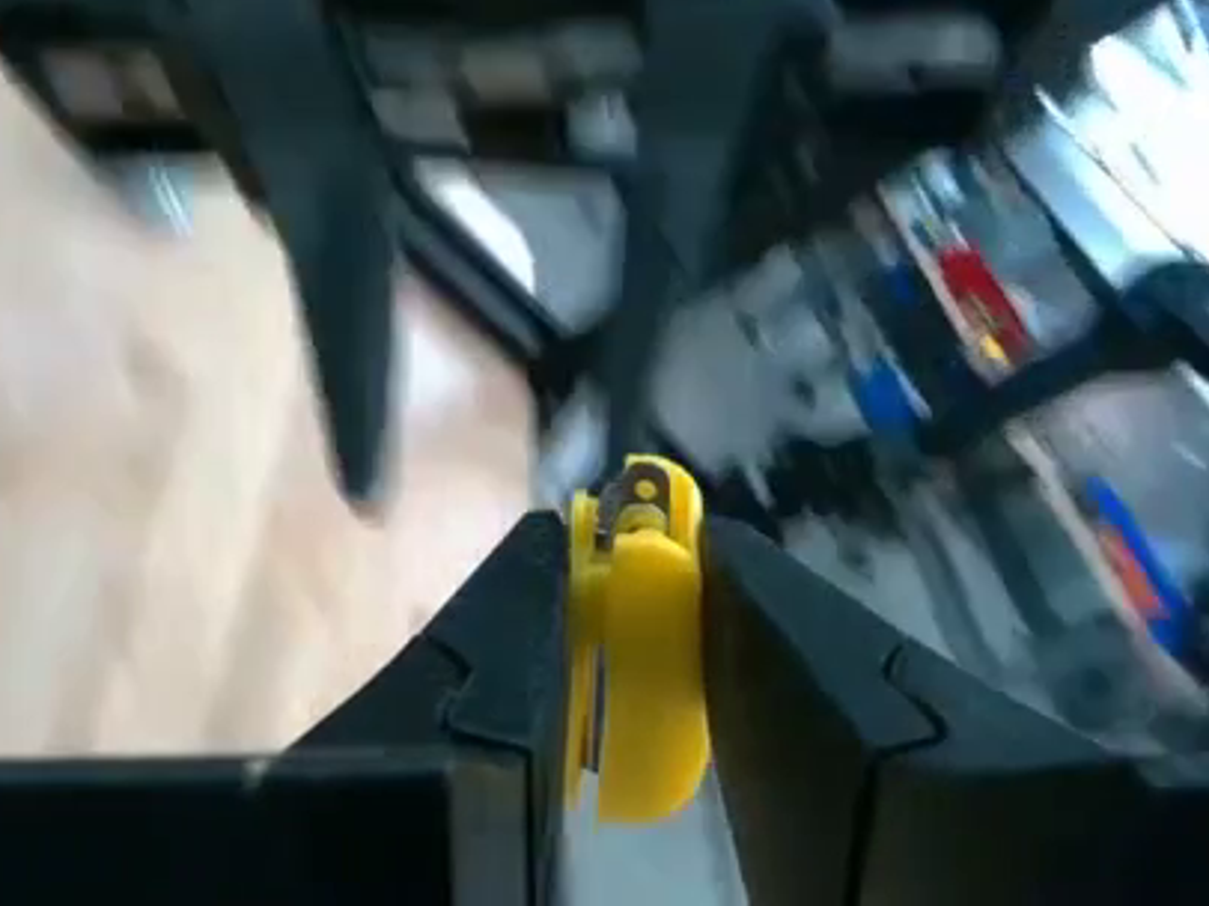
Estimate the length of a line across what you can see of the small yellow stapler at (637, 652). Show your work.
Physical size ≈ 3.9 cm
Opposite edges: (637, 454), (637, 821)
Size in pixels = 821 − 454 = 367 px
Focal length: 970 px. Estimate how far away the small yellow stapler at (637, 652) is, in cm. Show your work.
Depth = focal length × physical size ÷ size in pixels = 970 × 3.9 ÷ 367 = 10.3 cm
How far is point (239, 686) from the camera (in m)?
0.344
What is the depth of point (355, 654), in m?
0.398
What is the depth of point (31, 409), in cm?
33.3
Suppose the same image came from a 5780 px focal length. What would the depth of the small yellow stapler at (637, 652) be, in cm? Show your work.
Depth = focal length × physical size ÷ size in pixels = 5780 × 3.9 ÷ 367 = 61.4 cm
